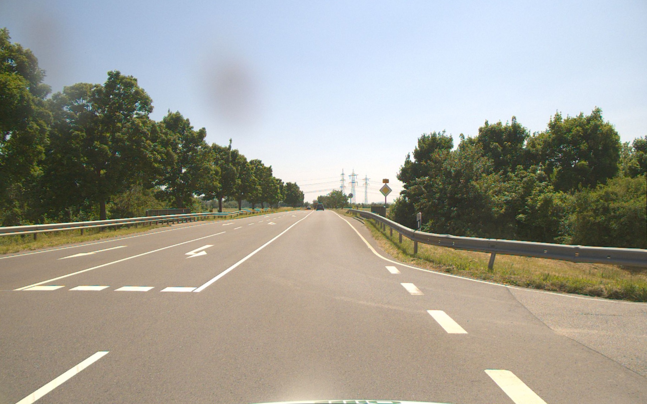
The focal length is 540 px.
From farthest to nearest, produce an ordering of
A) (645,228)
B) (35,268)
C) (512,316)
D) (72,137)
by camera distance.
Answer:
(72,137), (645,228), (35,268), (512,316)

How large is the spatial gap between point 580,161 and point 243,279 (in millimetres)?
33445

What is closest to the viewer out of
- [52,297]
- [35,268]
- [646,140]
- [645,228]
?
[52,297]

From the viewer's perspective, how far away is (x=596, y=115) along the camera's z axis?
4080 cm

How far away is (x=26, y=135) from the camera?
20.0 metres

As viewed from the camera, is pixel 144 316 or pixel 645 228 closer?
pixel 144 316

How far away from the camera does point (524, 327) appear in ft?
22.6

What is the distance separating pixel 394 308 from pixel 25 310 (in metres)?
5.43

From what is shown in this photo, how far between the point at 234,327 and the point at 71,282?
533 cm

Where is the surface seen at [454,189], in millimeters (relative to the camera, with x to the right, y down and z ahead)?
(8510, -605, 36872)

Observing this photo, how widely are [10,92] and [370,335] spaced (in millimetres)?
17355

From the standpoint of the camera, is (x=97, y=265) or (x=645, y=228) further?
(x=645, y=228)

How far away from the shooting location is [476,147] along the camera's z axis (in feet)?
121

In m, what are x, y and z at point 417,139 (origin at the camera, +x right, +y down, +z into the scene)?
(9.24, -5.87, 56.69)

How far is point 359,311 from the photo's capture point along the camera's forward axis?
25.9ft

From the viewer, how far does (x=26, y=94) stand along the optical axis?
19247 mm

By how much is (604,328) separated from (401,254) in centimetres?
943

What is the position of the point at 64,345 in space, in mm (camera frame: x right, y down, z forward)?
(-2892, 1534, 5958)

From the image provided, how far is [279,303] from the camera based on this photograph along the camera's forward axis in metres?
8.62

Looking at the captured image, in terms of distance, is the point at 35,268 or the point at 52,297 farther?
the point at 35,268

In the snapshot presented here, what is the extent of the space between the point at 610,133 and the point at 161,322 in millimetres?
39578

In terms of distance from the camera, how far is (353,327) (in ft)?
22.8

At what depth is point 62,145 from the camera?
34.5m
